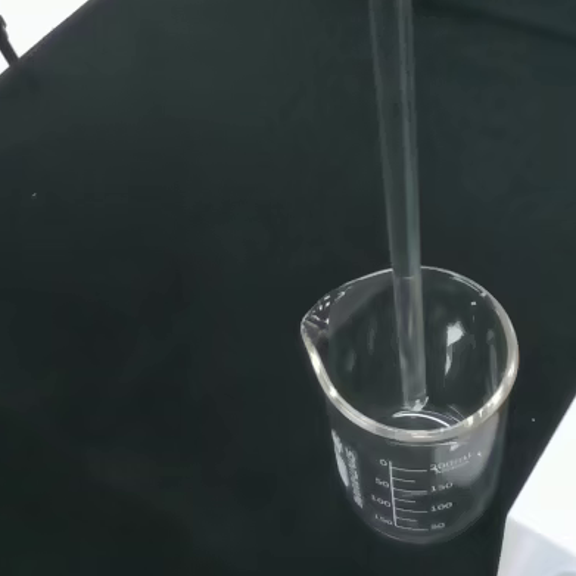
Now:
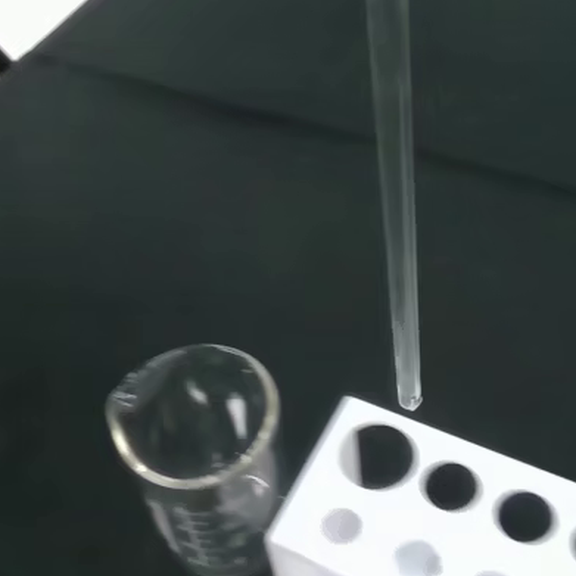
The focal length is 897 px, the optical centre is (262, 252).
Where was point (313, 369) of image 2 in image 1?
[516, 306]
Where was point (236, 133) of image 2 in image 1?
[419, 26]
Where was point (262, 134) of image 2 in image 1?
[451, 29]
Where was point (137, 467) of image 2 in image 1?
[341, 408]
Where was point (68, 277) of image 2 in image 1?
[224, 178]
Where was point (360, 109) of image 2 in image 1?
[570, 6]
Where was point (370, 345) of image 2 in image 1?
out of view
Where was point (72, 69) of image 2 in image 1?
out of view
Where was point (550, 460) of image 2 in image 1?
out of view
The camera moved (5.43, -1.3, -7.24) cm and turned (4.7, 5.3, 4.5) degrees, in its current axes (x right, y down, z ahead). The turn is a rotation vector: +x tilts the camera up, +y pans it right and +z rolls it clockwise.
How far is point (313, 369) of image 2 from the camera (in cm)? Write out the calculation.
In image 1: (516, 306)
Lens distortion: small
Without the rotation = (516, 306) rotated by (-4.7, -5.3, -4.5) degrees = (436, 362)
Shift in x = 436 - 313 = 123 px
Pixels from centre = 436 - 262 = 174 px
Depth = (focal length × move right - pixels from centre × move ahead) / shift = (897 × 5.43 - 174 × (-7.24)) / 123 = (4870.71 - (-1259.76)) / 123 = 6130.47 / 123 = 49.8 cm
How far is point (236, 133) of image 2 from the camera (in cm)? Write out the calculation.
In image 1: (419, 26)
Lens distortion: small
Without the rotation = (419, 26) rotated by (-4.7, -5.3, -4.5) degrees = (318, 97)
Shift in x = 318 - 236 = 82 px
Pixels from centre = 318 - 262 = 56 px
Depth = (focal length × move right - pixels from centre × move ahead) / shift = (897 × 5.43 - 56 × (-7.24)) / 82 = (4870.71 - (-405.44)) / 82 = 5276.15 / 82 = 64.3 cm
